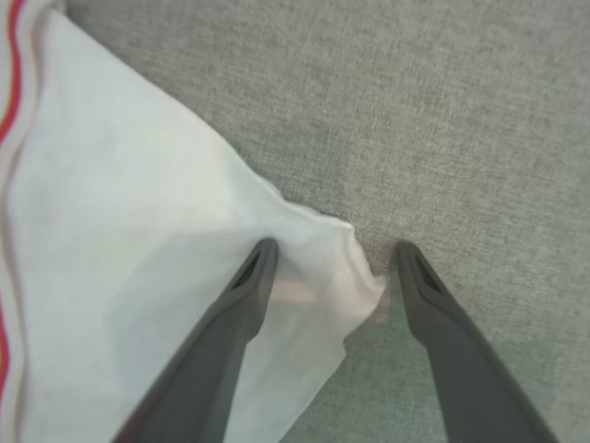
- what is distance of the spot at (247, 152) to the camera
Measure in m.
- Close to 0.086 m.
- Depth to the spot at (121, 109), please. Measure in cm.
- That's 8.6 cm.
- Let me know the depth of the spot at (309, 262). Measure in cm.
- Maybe 9.0 cm.
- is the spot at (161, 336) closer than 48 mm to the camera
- No
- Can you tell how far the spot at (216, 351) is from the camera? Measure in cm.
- About 6.8 cm from the camera.
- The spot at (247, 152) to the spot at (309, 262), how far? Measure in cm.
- Around 3.6 cm.
